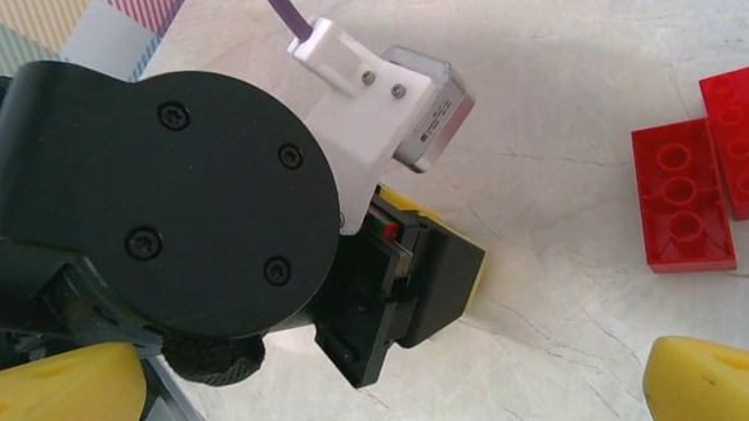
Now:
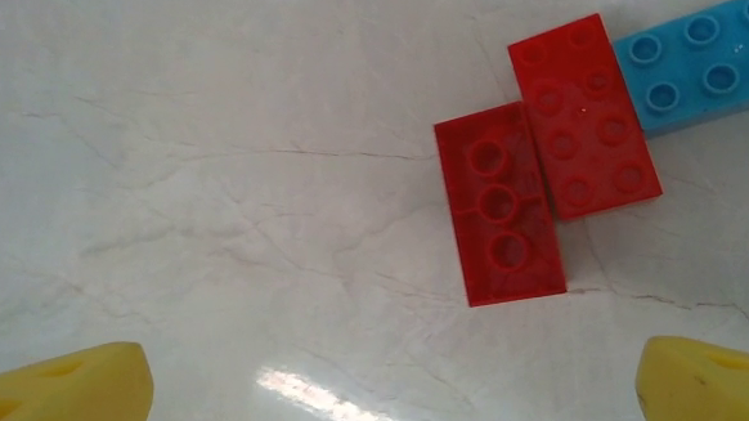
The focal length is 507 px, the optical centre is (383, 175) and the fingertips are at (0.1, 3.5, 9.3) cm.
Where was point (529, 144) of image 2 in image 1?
[711, 150]
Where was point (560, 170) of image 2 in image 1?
[737, 168]
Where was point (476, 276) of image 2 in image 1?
[655, 242]
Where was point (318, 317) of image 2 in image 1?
[510, 277]
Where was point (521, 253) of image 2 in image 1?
[697, 229]
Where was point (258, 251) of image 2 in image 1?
[467, 225]
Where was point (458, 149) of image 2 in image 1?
[650, 150]
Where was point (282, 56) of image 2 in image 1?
[507, 87]
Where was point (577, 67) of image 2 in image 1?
out of view
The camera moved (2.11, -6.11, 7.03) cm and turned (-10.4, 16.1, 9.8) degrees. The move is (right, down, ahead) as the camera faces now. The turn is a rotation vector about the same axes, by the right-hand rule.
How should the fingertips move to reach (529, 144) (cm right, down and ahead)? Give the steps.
In image 1: (711, 150)
Lens distortion: small
Corrected for the turn = (711, 150) rotated by (10.4, -16.1, -9.8) degrees = (528, 25)
Disparity in y = 25 - 144 = -119 px
Pixels from centre = 25 - 175 = -150 px
Depth = (focal length × move down - pixels from centre × move ahead) / disparity = (507 × (-6.11) - (-150) × 7.03) / (-119) = (-3097.77 - (-1054.5)) / (-119) = -2043.27 / (-119) = 17.2 cm
Right of the camera = (x - centre x) × depth / focal length = (529 - 383) × 17.2 / 507 = 5.0 cm
Down from the camera = (y - centre y) × depth / focal length = (144 - 175) × 17.2 / 507 = -1.1 cm
Offset = (right, down, depth) - fingertips = (5.0, -1.1, 17.2) - (0.1, 3.5, 9.3) = (4.9, -4.6, 7.9) cm
Between the fingers? no
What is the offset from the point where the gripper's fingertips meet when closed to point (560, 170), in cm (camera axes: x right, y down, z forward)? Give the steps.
In image 1: (737, 168)
Lens distortion: small
Corrected for the turn = (737, 168) rotated by (10.4, -16.1, -9.8) degrees = (550, 39)
Disparity in y = 39 - 170 = -131 px
Pixels from centre = 39 - 175 = -136 px
Depth = (focal length × move down - pixels from centre × move ahead) / disparity = (507 × (-6.11) - (-136) × 7.03) / (-131) = (-3097.77 - (-956.08)) / (-131) = -2141.69 / (-131) = 16.3 cm
Right of the camera = (x - centre x) × depth / focal length = (560 - 383) × 16.3 / 507 = 5.7 cm
Down from the camera = (y - centre y) × depth / focal length = (170 - 175) × 16.3 / 507 = -0.2 cm
Offset = (right, down, depth) - fingertips = (5.7, -0.2, 16.3) - (0.1, 3.5, 9.3) = (5.6, -3.7, 7.0) cm
Between the fingers? no
